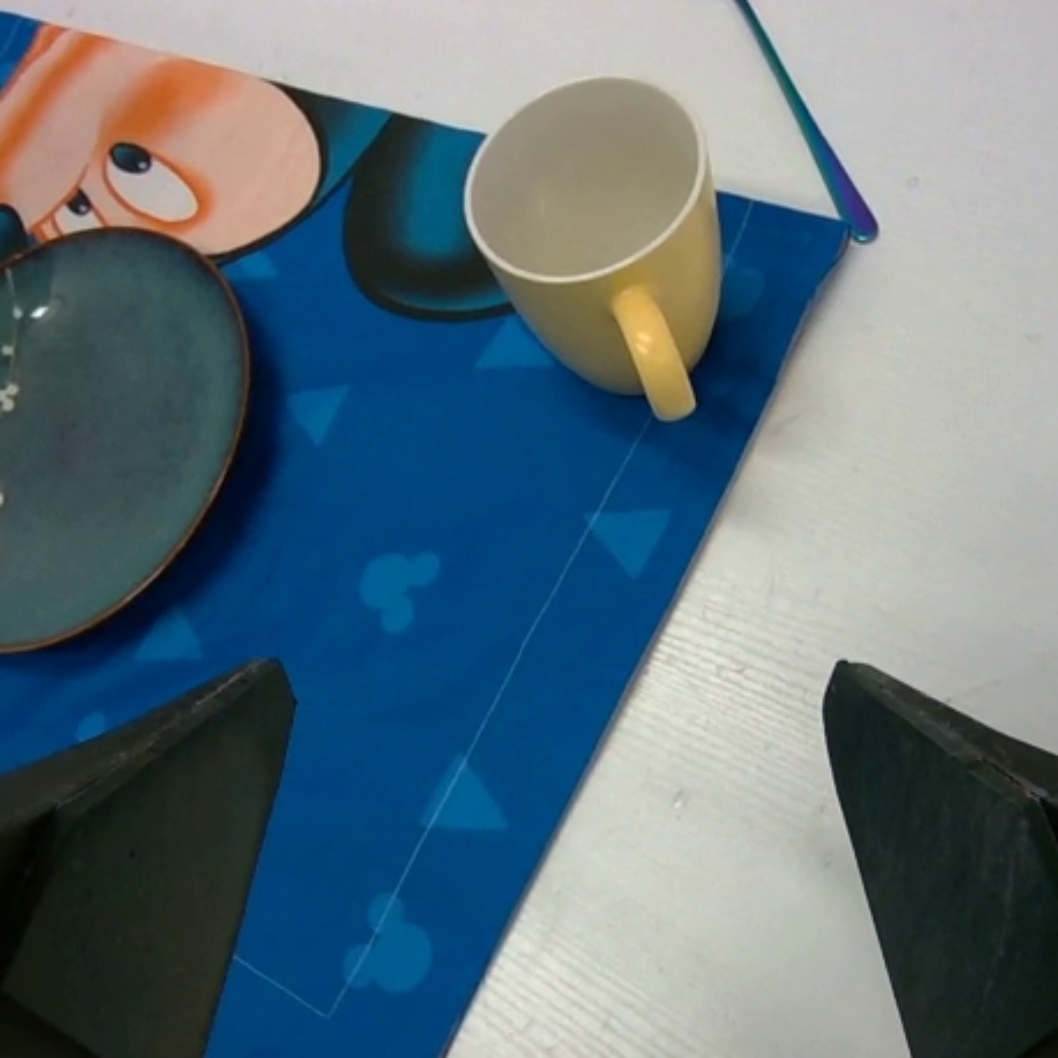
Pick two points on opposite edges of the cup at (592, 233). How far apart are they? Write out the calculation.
Physical size ≈ 10.4 cm
Edge pixels: (592, 79), (592, 382)
Size in pixels = 382 - 79 = 303 px
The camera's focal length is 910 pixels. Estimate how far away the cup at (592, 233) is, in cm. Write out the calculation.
Distance from the camera = focal length · physical size / size in pixels = 910 · 10.4 / 303 = 31.2 cm
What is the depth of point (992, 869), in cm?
8.9
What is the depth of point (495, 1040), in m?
0.313
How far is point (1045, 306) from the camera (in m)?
0.339
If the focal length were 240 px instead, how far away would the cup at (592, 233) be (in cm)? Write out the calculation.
Distance from the camera = focal length · physical size / size in pixels = 240 · 10.4 / 303 = 8.2 cm
